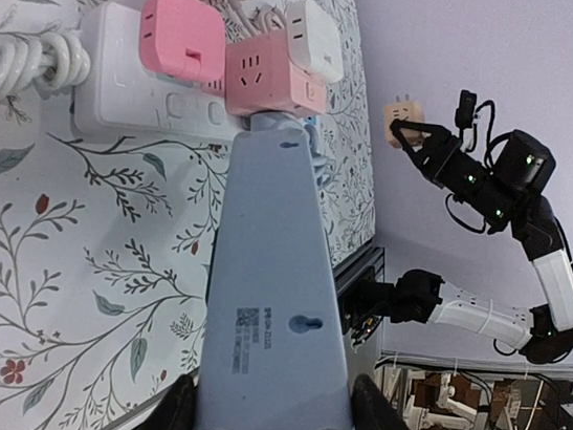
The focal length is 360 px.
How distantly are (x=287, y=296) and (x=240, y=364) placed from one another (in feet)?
0.086

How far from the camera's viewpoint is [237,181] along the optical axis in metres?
0.148

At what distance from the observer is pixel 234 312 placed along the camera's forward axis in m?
0.103

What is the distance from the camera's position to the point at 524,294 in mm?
688

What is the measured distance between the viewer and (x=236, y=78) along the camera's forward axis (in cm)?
25.3

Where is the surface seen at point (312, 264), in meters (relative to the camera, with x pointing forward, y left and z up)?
(0.116, -0.009, -0.016)

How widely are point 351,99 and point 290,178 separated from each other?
1.764 feet

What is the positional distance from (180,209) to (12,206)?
0.433ft

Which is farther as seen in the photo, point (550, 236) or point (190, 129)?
point (550, 236)

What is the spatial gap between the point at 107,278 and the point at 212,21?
187mm

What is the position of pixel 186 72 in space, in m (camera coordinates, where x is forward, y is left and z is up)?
(0.207, 0.062, 0.090)

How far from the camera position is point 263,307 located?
0.341 feet

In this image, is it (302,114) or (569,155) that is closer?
(302,114)

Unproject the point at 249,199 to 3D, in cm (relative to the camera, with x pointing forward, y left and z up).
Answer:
(13.9, 1.4, 0.6)

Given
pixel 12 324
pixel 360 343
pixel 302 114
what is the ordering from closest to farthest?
pixel 12 324
pixel 302 114
pixel 360 343

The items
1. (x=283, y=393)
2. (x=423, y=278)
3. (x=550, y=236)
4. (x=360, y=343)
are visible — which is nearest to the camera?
(x=283, y=393)

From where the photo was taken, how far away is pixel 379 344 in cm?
83.9

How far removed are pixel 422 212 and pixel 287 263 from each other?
725 millimetres

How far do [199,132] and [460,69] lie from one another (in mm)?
680

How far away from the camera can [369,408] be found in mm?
78

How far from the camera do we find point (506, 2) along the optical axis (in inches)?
23.53

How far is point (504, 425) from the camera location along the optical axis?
702 millimetres
